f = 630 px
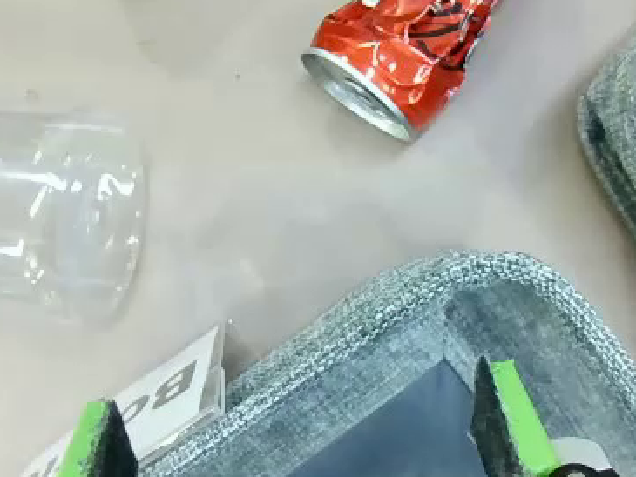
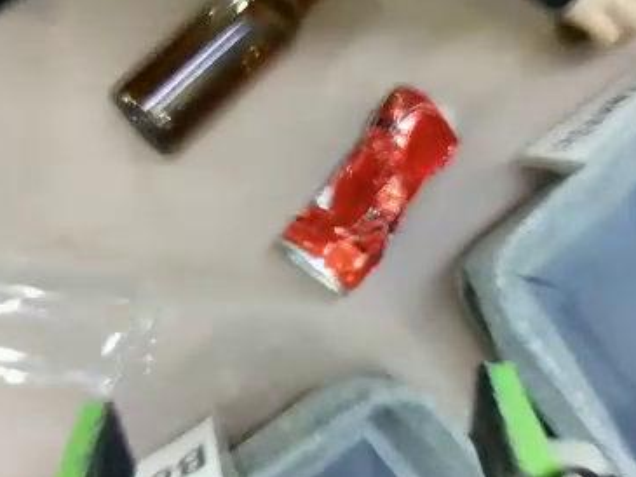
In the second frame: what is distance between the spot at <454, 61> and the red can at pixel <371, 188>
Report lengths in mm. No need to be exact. The distance is about 126 millimetres.
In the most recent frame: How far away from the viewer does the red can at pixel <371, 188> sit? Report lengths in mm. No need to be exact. Roughly 343 millimetres from the viewpoint.
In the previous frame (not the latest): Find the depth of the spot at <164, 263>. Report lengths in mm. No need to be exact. I'd say 258 millimetres.
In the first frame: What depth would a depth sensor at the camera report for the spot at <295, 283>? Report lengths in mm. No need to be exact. Somewhere near 254 millimetres.
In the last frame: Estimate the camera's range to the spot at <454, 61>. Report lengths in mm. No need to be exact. It's about 405 millimetres away.
